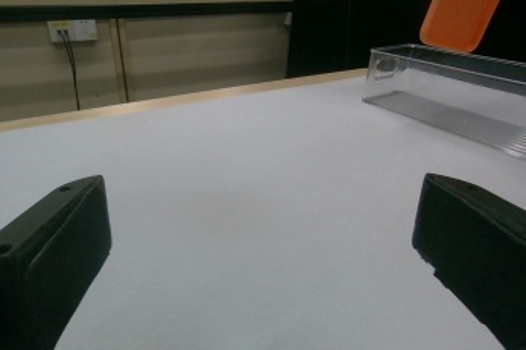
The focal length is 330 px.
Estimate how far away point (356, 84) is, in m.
0.551
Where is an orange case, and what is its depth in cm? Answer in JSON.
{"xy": [464, 3], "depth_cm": 36.9}
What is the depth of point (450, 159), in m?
0.338
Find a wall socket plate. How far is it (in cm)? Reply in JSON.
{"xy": [81, 28], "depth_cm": 128.3}
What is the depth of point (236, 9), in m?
1.227
